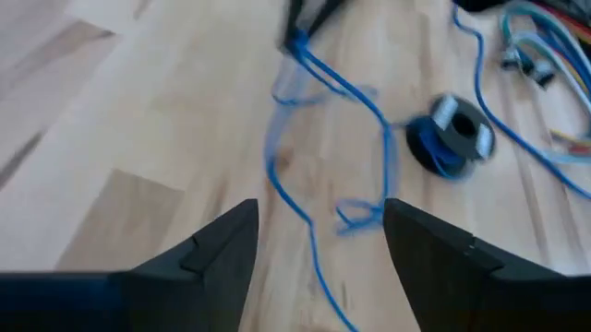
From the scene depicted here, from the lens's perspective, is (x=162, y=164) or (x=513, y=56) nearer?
(x=162, y=164)

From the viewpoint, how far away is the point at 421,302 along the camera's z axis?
8.2 centimetres

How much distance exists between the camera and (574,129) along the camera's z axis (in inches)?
14.46

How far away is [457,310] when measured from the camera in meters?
0.07

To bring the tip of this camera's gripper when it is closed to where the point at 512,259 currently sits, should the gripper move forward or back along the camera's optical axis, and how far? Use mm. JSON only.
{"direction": "back", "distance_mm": 46}

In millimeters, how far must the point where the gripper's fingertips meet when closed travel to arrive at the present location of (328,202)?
108

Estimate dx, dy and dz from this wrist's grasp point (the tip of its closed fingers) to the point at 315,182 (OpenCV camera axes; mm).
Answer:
(5, -5, 111)

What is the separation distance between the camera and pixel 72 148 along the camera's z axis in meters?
0.18

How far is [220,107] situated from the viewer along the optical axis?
22.3cm

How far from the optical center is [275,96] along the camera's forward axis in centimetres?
24.5

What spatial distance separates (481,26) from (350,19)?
0.23 metres

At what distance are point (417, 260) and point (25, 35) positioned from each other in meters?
0.27

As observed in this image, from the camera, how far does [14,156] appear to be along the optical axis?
16.6 cm

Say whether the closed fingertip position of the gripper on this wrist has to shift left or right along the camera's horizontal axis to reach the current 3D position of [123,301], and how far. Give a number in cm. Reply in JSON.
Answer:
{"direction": "left", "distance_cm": 3.1}

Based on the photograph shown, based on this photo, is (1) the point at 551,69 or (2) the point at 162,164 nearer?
(2) the point at 162,164

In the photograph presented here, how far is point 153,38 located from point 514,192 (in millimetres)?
350

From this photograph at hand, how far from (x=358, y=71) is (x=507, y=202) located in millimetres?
186

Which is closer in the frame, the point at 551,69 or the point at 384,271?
the point at 384,271

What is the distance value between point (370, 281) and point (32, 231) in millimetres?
197

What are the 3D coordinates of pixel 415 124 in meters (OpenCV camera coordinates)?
(0.110, -0.035, 0.269)

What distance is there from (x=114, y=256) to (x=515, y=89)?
0.45 m

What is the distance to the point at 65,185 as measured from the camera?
167 mm

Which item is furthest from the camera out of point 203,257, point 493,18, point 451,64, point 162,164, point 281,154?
point 493,18

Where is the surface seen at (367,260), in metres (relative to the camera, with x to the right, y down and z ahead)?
(0.050, 0.067, 0.204)

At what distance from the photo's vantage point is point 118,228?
0.544 feet

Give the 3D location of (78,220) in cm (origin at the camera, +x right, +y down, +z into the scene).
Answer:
(-11.8, 3.2, 16.2)

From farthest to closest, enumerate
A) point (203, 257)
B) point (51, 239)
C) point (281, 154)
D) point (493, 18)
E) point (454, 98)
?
point (493, 18)
point (454, 98)
point (281, 154)
point (51, 239)
point (203, 257)
